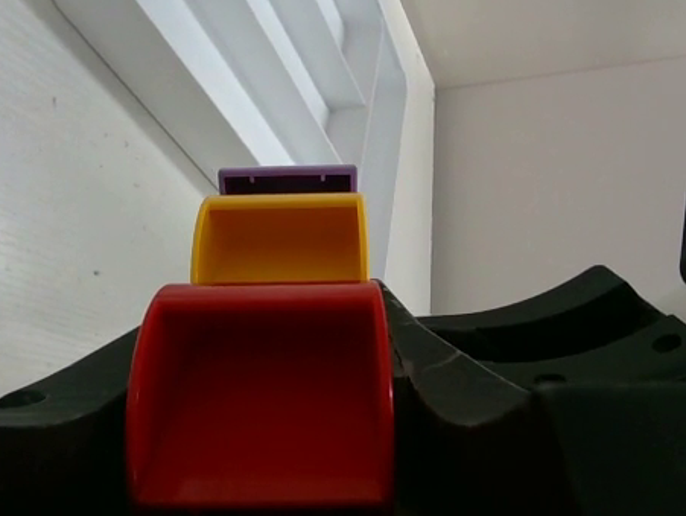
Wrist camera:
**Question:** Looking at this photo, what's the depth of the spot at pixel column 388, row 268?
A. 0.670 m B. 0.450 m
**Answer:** A. 0.670 m

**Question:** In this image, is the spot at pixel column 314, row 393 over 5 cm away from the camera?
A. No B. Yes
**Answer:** B. Yes

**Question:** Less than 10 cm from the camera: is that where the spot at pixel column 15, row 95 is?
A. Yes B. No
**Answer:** B. No

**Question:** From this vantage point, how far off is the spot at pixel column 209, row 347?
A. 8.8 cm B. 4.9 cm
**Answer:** A. 8.8 cm

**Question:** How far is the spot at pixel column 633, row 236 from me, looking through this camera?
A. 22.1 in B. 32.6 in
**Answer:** B. 32.6 in

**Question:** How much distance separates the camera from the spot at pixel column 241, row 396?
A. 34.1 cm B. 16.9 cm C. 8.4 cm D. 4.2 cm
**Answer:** C. 8.4 cm

